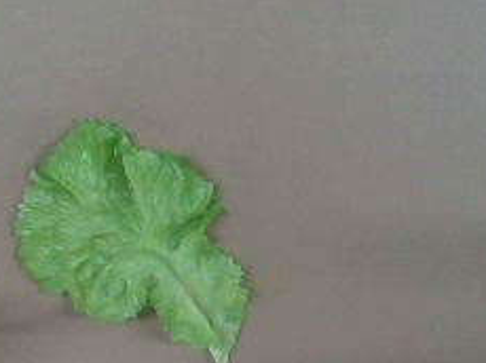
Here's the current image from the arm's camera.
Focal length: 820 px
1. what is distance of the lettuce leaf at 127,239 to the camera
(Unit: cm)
49.5 centimeters
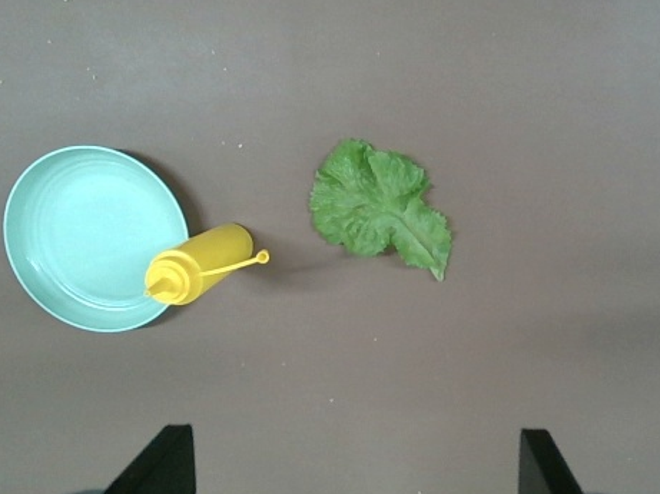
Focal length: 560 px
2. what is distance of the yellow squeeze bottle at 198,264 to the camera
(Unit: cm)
45.5 centimeters
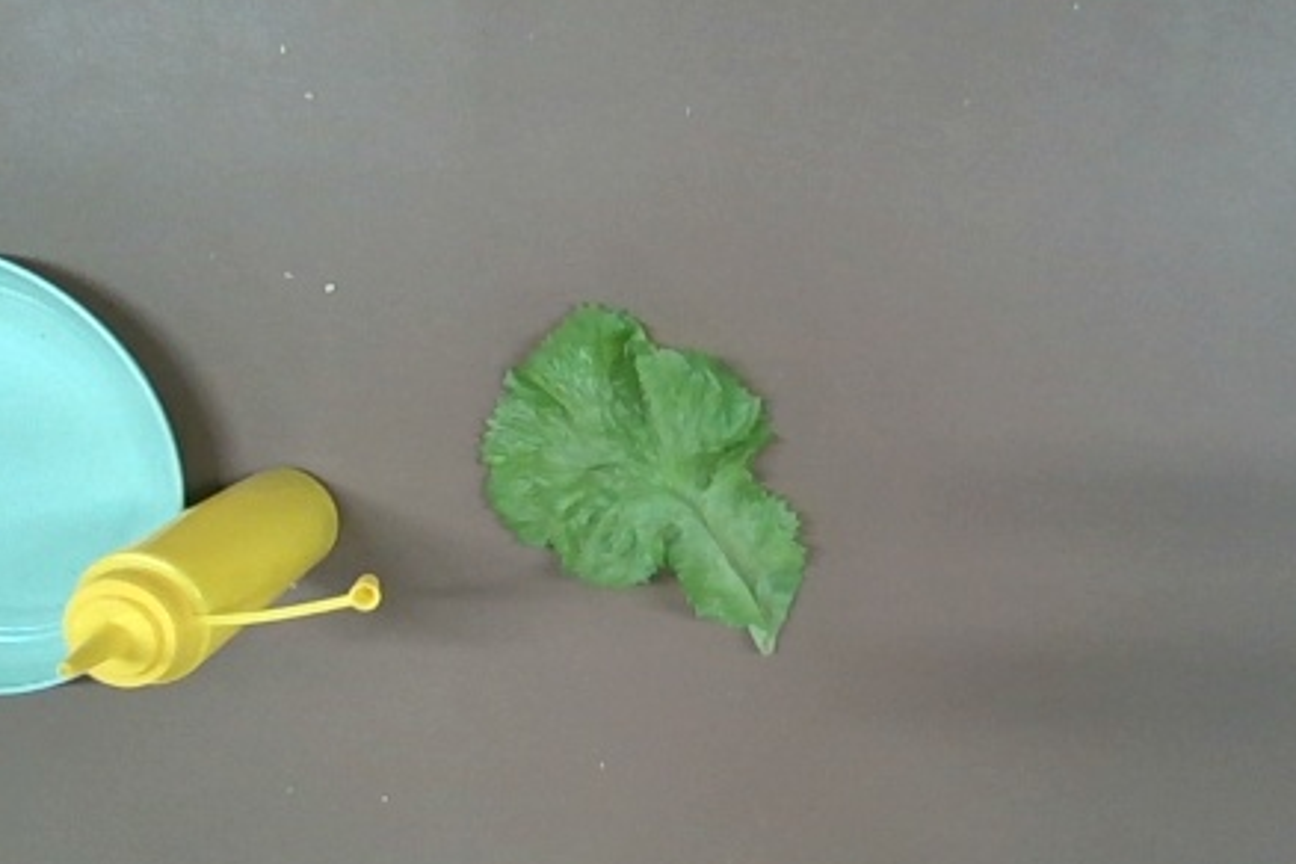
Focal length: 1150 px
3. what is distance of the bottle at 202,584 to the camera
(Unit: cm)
38.4 centimeters
